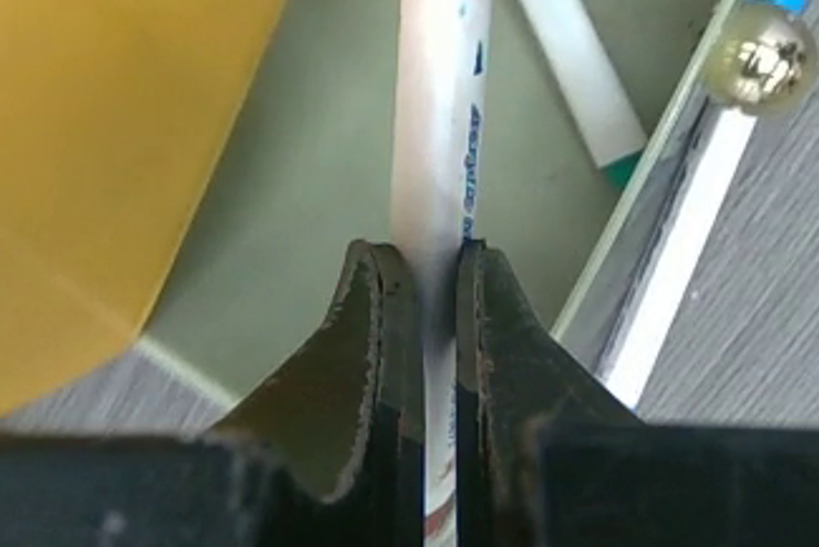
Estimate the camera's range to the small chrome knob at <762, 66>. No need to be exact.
19 centimeters.
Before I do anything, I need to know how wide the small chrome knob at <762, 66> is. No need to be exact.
2 centimeters.
